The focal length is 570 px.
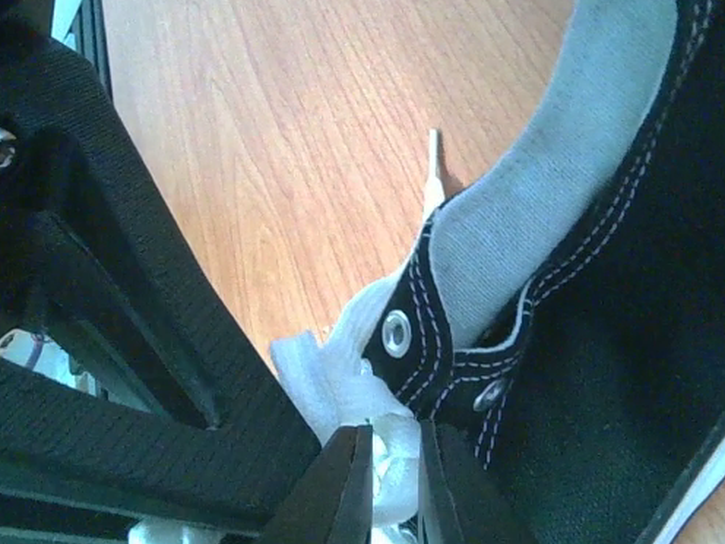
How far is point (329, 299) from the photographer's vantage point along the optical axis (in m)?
0.23

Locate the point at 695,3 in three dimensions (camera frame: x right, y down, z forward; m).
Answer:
(0.046, -0.037, 0.076)

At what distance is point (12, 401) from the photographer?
6.3 centimetres

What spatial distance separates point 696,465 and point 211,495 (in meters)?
0.09

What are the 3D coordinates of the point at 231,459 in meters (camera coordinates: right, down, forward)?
(-0.017, 0.025, 0.077)

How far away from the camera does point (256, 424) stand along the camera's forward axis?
8.2 centimetres

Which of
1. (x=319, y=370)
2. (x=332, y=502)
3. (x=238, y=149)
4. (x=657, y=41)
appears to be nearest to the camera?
(x=332, y=502)

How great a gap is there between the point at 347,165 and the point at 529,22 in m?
0.09

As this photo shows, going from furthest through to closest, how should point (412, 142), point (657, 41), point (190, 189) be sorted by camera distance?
point (190, 189) > point (412, 142) > point (657, 41)

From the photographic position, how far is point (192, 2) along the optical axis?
372 mm

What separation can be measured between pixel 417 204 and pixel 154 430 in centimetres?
14.1

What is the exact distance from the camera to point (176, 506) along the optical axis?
0.07 metres

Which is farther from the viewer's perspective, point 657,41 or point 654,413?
point 654,413

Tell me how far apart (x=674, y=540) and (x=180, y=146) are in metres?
0.32

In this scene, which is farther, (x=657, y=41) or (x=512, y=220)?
(x=512, y=220)

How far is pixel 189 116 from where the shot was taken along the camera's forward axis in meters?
0.35

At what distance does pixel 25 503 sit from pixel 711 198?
0.387 feet

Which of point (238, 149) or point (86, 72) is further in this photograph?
point (238, 149)

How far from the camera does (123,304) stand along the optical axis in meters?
0.09

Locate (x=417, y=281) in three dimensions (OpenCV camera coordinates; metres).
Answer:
(0.011, 0.002, 0.118)

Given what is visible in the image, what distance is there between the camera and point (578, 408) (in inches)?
4.75

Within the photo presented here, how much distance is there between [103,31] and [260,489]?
1.812 feet

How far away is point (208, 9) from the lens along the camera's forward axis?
13.88 inches
